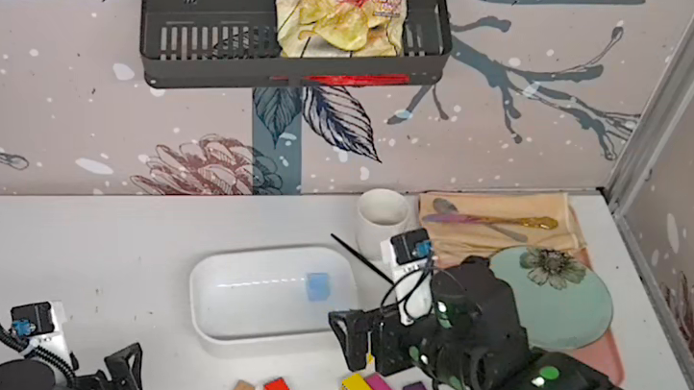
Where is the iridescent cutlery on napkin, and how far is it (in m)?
(446, 212), 1.190 m
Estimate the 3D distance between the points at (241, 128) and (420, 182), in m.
0.34
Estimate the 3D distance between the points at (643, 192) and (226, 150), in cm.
72.5
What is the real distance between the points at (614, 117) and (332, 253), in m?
0.53
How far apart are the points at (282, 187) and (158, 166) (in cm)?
22.3
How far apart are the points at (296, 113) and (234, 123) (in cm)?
10.5
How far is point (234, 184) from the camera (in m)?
1.25
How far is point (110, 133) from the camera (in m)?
1.17
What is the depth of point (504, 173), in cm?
123.8
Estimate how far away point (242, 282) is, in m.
1.09
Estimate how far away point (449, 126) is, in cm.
116.7
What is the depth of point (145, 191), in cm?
125.8
